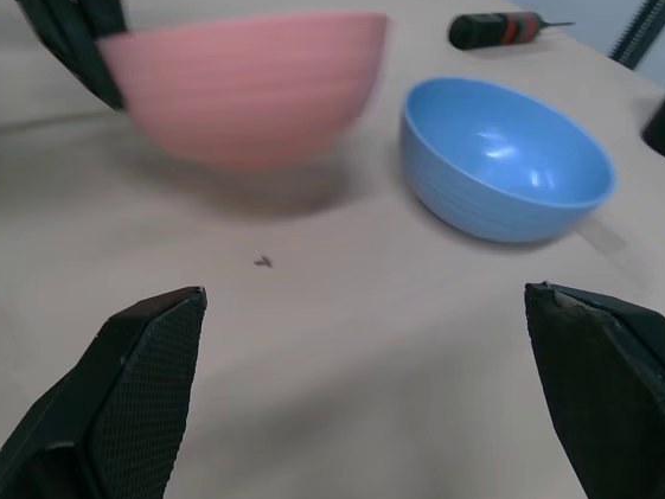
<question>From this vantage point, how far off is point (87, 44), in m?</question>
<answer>About 0.196m.</answer>
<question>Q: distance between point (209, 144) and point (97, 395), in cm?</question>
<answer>Straight line: 16.0cm.</answer>
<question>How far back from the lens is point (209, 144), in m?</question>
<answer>Approximately 0.205m.</answer>
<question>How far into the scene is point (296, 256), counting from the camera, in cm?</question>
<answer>About 25.0cm.</answer>
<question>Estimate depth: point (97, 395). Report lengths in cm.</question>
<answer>It's roughly 6.0cm from the lens.</answer>
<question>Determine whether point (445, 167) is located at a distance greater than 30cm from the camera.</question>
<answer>No</answer>
